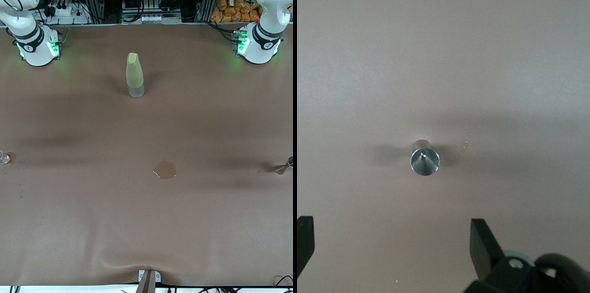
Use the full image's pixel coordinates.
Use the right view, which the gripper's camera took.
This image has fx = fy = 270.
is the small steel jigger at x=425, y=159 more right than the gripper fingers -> yes
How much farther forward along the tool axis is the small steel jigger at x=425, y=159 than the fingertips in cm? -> 27.9 centimetres
